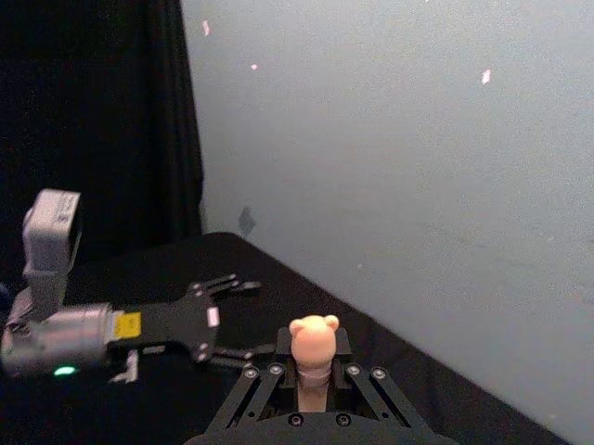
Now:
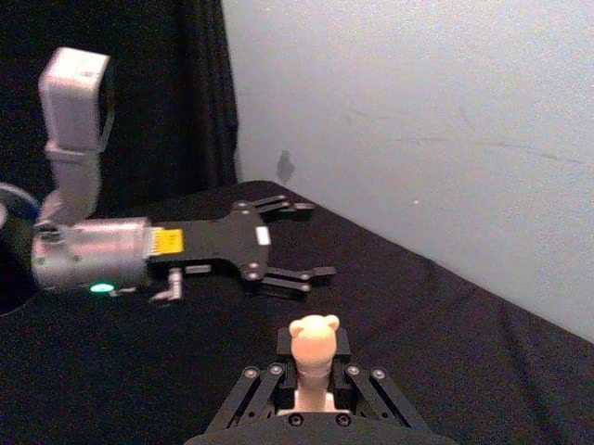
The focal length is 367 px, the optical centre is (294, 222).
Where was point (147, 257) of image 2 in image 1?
[107, 342]
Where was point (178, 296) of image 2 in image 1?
[135, 378]
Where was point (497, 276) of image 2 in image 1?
[427, 336]
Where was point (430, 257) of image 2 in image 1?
[372, 315]
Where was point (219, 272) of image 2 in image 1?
[172, 351]
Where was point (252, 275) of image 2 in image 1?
[202, 356]
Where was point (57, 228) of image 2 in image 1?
[26, 324]
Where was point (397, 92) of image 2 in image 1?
[341, 170]
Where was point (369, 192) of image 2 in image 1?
[320, 253]
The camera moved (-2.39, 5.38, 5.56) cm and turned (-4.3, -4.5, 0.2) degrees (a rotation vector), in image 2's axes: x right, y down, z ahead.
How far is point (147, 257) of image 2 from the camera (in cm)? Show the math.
Same point in image 1: (107, 342)
Lens distortion: small
Without the rotation = (107, 342) rotated by (4.3, 4.5, -0.2) degrees = (146, 309)
Disparity in y = 309 - 257 = 52 px
Pixels from centre = 309 - 222 = 87 px
Depth = (focal length * move down - pixels from centre * move ahead) / disparity = (367 * 5.38 - 87 * 5.56) / 52 = (1974.46 - 483.72) / 52 = 1490.74 / 52 = 28.7 cm
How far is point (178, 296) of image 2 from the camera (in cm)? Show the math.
Same point in image 1: (135, 378)
Lens distortion: small
Without the rotation = (135, 378) rotated by (4.3, 4.5, -0.2) degrees = (172, 343)
Disparity in y = 343 - 296 = 47 px
Pixels from centre = 343 - 222 = 121 px
Depth = (focal length * move down - pixels from centre * move ahead) / disparity = (367 * 5.38 - 121 * 5.56) / 47 = (1974.46 - 672.76) / 47 = 1301.7 / 47 = 27.7 cm
